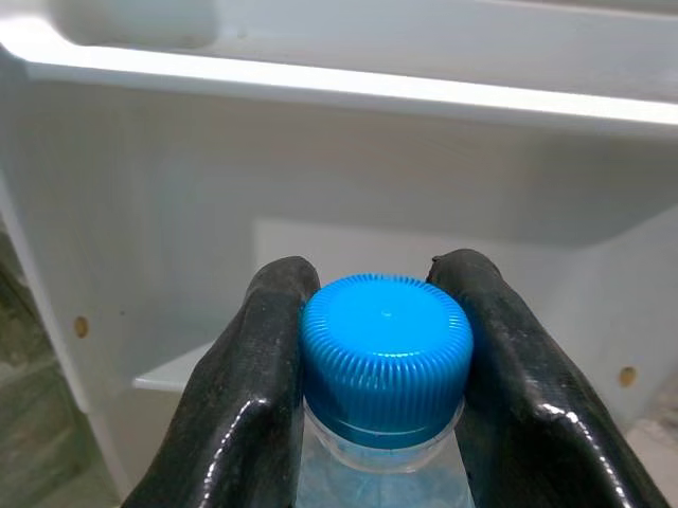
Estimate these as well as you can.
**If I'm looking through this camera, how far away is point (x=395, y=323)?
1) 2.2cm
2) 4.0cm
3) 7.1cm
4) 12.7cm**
3

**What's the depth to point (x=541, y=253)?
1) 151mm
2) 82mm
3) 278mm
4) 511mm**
3

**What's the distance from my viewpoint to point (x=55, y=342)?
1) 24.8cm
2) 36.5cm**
1

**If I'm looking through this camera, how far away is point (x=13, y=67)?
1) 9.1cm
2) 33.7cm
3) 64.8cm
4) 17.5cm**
4

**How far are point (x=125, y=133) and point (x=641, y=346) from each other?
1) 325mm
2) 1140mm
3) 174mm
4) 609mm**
1

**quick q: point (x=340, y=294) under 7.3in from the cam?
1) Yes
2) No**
1

